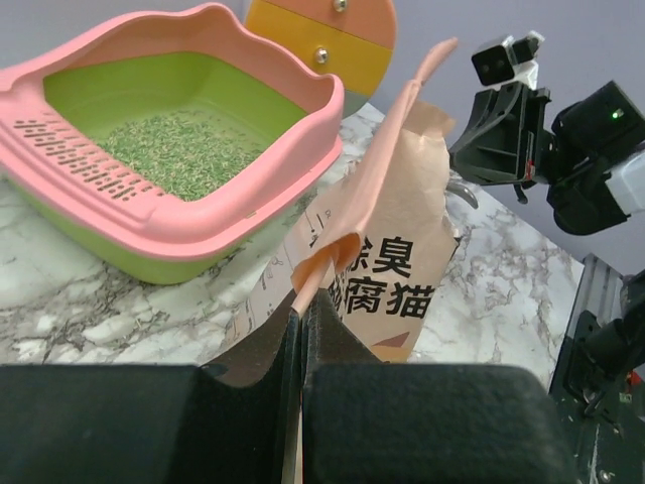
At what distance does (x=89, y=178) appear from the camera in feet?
1.035

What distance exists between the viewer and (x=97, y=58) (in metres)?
0.432

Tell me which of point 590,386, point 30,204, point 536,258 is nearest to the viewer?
point 30,204

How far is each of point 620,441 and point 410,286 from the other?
440mm

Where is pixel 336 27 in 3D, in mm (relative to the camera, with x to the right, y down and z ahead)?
(14, -320, 572)

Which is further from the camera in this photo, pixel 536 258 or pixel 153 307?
pixel 536 258

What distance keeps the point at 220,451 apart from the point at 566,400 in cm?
56.9

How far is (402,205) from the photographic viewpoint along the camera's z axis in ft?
0.696

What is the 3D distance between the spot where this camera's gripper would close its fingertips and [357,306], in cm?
8.8

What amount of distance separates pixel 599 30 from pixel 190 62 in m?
0.657

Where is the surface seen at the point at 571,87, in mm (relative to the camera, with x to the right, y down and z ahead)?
(438, -285, 697)

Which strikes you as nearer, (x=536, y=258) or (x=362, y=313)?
(x=362, y=313)

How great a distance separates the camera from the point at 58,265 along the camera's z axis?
355 mm

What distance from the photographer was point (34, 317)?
31.8cm

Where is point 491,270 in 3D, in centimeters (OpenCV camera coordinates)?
(26.1, 3.7, 62.4)

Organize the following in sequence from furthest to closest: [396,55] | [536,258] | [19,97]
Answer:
[396,55]
[536,258]
[19,97]

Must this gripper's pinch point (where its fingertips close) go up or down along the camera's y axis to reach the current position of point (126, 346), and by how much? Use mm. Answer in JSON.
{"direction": "down", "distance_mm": 65}

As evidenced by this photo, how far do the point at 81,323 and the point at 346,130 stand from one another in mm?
571

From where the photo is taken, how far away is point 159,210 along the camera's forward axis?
0.310 metres

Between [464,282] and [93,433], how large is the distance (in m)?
0.587

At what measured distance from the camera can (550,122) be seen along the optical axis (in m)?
0.721

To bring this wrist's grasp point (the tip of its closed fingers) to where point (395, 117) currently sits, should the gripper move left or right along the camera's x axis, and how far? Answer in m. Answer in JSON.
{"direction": "right", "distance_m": 0.039}

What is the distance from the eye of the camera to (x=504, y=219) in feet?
2.496

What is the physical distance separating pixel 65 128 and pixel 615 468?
26.35 inches

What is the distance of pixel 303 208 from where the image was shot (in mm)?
549

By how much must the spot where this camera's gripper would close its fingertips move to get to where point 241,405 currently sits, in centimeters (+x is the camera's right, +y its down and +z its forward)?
(-0.2, 0.0, -10.4)

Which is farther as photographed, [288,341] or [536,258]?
[536,258]
